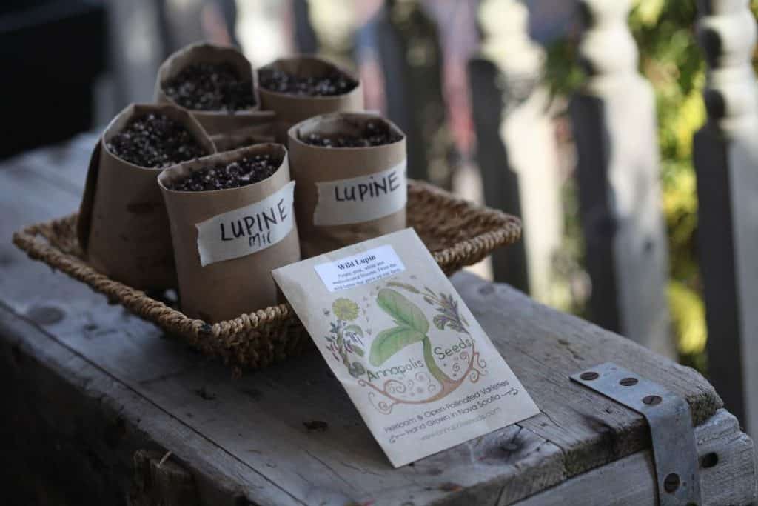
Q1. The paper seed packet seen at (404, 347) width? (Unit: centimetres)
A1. The span of the paper seed packet seen at (404, 347) from edge to edge is 8.7 cm.

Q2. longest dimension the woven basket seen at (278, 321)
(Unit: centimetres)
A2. The physical length of the woven basket seen at (278, 321) comes to roughly 31.8 cm.

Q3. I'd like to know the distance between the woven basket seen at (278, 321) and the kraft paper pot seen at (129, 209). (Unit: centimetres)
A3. Going straight from the woven basket seen at (278, 321) to the kraft paper pot seen at (129, 209) covers 13.4 cm.

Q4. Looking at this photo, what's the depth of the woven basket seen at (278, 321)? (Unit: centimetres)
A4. Along the camera's viewing axis, the woven basket seen at (278, 321) is 97.0 cm out.

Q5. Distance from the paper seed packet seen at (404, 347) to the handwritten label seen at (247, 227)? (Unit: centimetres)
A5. The distance of the handwritten label seen at (247, 227) from the paper seed packet seen at (404, 347) is about 11.9 cm.

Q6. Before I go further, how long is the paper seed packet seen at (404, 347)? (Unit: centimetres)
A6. At its longest, the paper seed packet seen at (404, 347) measures roughly 14.5 cm.

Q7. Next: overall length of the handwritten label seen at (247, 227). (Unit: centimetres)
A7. The object referred to as the handwritten label seen at (247, 227) is roughly 6.3 cm long.

